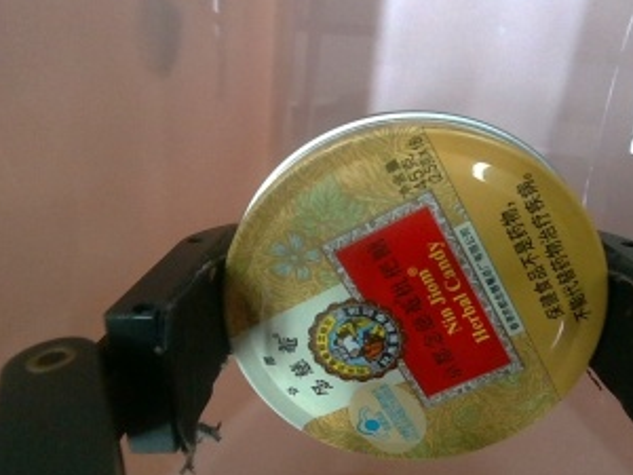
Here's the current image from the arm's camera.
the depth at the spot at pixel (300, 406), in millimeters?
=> 88 millimeters
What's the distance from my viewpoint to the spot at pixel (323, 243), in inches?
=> 3 inches
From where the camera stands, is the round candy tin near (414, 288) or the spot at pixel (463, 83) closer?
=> the round candy tin near (414, 288)
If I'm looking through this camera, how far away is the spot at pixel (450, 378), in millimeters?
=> 82 millimeters
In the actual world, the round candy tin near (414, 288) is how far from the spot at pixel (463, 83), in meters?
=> 0.09 meters
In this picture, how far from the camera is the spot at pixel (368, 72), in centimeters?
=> 15 centimeters
